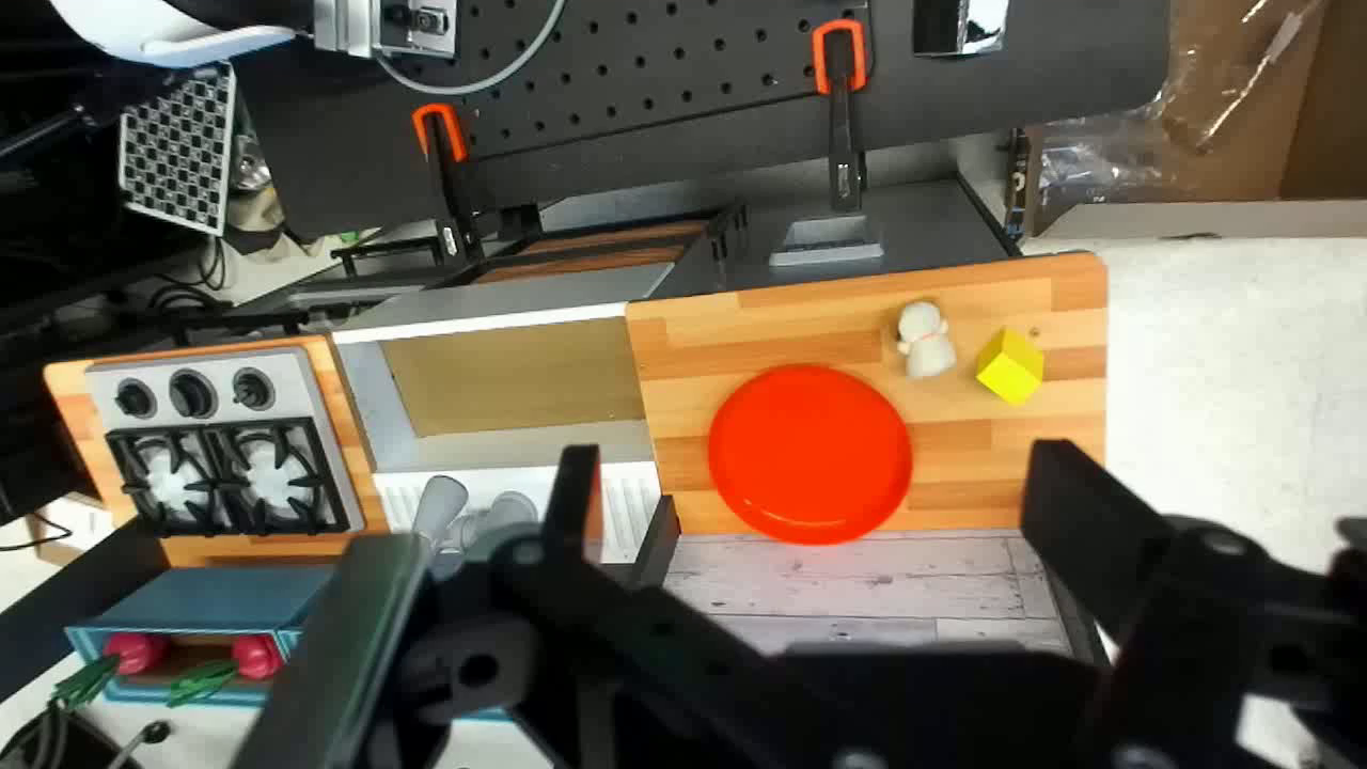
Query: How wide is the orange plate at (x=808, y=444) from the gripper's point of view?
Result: ~18.6 cm
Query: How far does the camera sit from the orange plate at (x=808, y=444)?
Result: ~72.5 cm
